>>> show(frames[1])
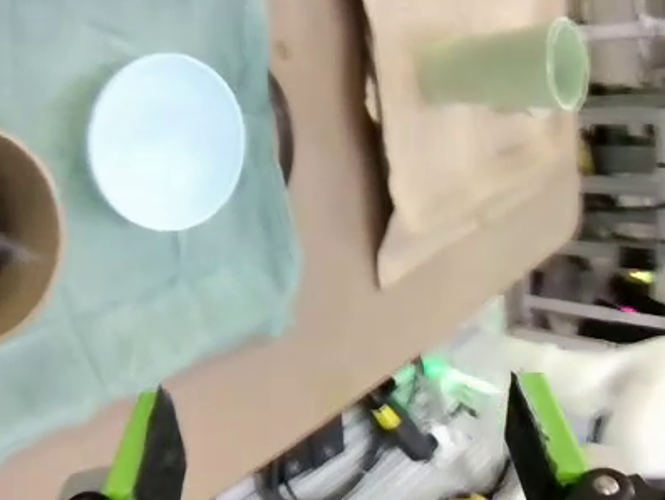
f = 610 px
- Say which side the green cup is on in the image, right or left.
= right
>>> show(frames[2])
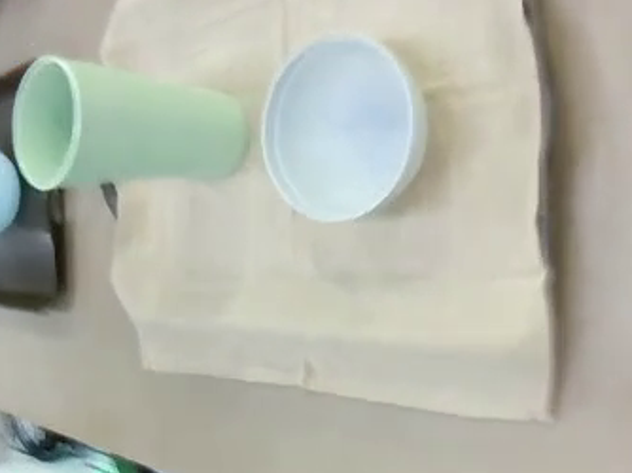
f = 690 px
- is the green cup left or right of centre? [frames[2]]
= left
